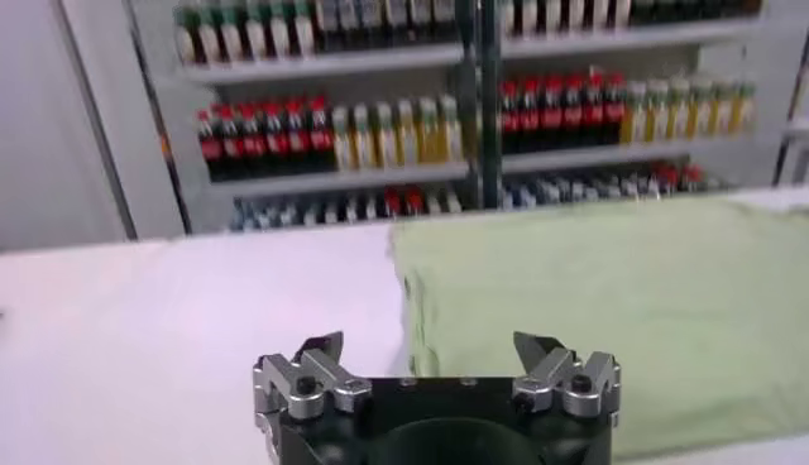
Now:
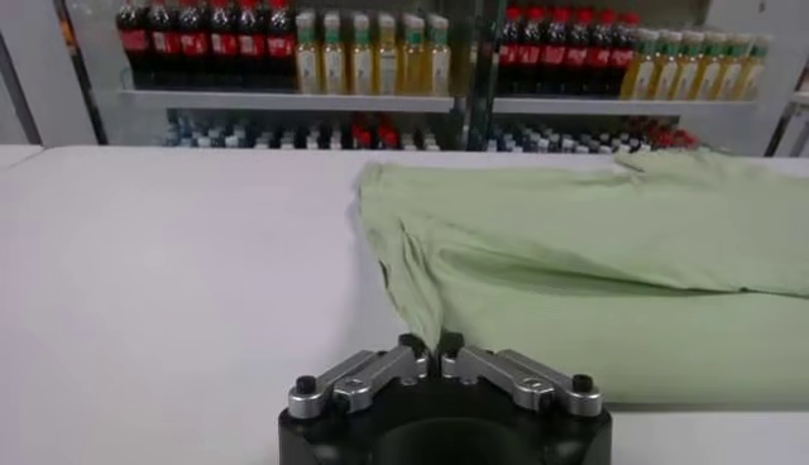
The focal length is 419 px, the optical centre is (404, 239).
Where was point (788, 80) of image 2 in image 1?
[781, 110]
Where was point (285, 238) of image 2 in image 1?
[326, 284]
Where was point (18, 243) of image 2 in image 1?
[166, 299]
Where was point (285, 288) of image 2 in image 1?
[326, 314]
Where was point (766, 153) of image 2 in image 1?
[774, 179]
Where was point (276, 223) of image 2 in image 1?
[320, 275]
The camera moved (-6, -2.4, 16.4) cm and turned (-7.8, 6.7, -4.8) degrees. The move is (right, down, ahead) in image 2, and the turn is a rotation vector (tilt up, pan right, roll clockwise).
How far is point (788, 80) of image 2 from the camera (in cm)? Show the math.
Same point in image 1: (781, 110)
Lens distortion: small
With the camera's turn undone = (781, 110) rotated by (7.8, -6.7, 4.8) degrees = (725, 89)
Parallax in x = 725 - 788 = -63 px
Pixels from centre = 725 - 404 = 321 px
Depth = (focal length · move right - pixels from centre · move ahead) / parallax = (419 · (-6) - 321 · 16.4) / (-63) = (-2514 - 5264.4) / (-63) = -7778.4 / (-63) = 123.5 cm
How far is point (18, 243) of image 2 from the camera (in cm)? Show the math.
Same point in image 1: (166, 299)
Lens distortion: small
With the camera's turn undone = (166, 299) rotated by (7.8, -6.7, 4.8) degrees = (96, 220)
Parallax in x = 96 - 18 = 78 px
Pixels from centre = 96 - 404 = -308 px
Depth = (focal length · move right - pixels from centre · move ahead) / parallax = (419 · (-6) - (-308) · 16.4) / 78 = (-2514 - (-5051.2)) / 78 = 2537.2 / 78 = 32.5 cm
